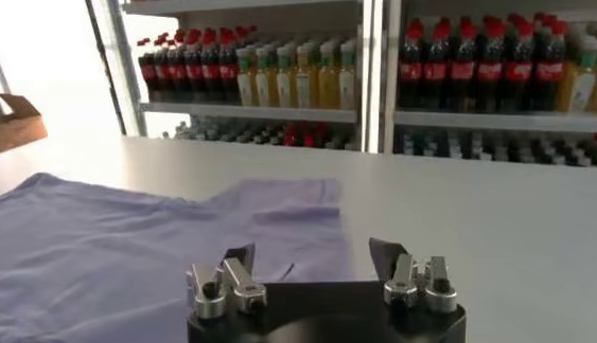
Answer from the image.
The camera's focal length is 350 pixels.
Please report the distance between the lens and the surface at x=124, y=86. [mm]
2243

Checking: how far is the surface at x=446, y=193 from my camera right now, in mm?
472

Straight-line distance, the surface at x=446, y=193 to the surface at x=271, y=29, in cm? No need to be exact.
120

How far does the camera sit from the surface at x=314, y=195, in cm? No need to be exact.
50

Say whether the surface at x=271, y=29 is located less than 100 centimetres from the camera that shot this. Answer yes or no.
No

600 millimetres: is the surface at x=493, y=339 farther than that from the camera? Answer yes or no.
No

